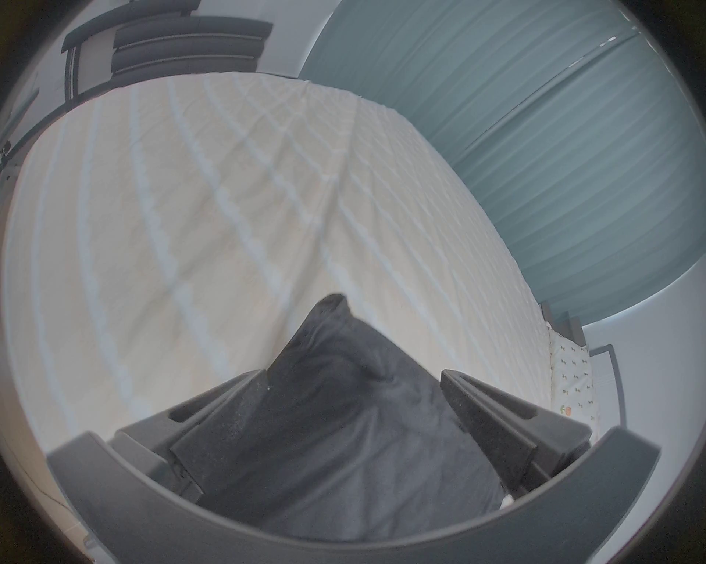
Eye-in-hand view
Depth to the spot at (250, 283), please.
Along the camera's viewing axis, the spot at (250, 283) is 15.8 cm out.
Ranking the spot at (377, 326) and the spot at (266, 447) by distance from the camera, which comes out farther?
Comparing how far the spot at (377, 326) and the spot at (266, 447) are from the camera, the farther is the spot at (377, 326).
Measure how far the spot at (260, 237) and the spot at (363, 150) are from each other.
The spot at (260, 237) and the spot at (363, 150) sit about 33.5 cm from each other.
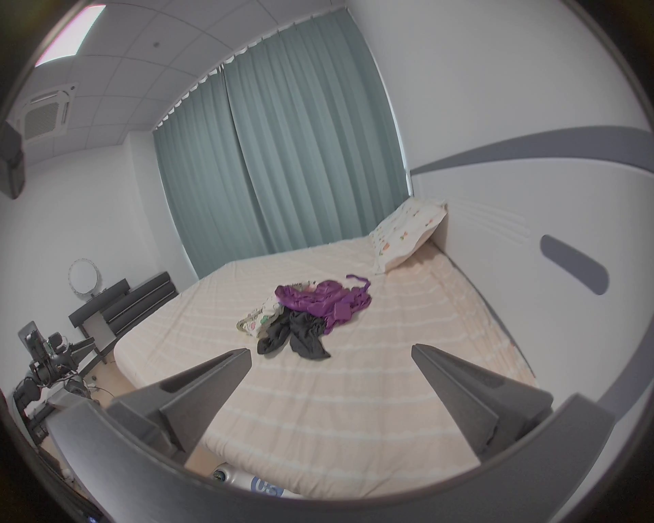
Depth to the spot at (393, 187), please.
Along the camera's viewing axis, the spot at (393, 187) is 154.8 cm out.
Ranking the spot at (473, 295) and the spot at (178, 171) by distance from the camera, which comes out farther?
Comparing how far the spot at (473, 295) and the spot at (178, 171) are from the camera, the farther is the spot at (178, 171).
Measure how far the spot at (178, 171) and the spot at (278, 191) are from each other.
The spot at (178, 171) and the spot at (278, 191) sit about 177.6 cm from each other.
